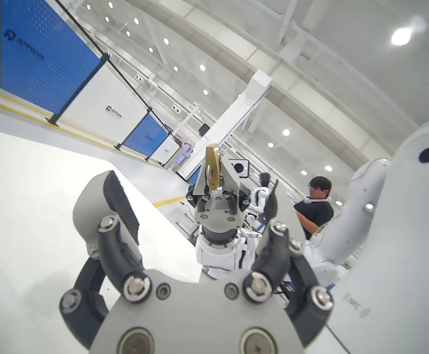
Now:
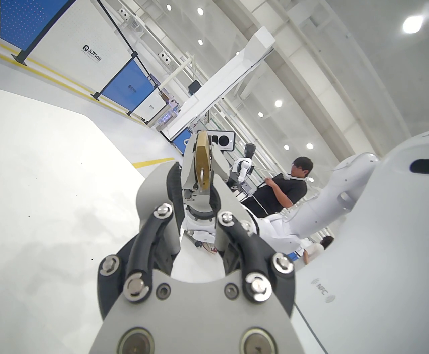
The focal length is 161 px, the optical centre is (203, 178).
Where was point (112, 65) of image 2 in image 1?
[132, 120]
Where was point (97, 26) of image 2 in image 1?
[118, 90]
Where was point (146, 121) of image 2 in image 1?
[162, 164]
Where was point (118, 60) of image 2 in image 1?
[136, 116]
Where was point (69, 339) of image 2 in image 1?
out of view
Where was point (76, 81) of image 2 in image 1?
[101, 136]
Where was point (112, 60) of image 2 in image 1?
[131, 116]
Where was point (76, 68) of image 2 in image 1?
[101, 125]
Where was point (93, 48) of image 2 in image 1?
[114, 108]
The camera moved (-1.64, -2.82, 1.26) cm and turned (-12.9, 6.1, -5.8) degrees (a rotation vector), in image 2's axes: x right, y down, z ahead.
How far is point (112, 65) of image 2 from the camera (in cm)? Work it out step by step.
In image 1: (132, 120)
Lens distortion: too large to triangulate
Depth ≈ 262.5 cm
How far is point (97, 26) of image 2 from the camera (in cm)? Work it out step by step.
In image 1: (118, 90)
Lens distortion: too large to triangulate
Depth ≈ 190.6 cm
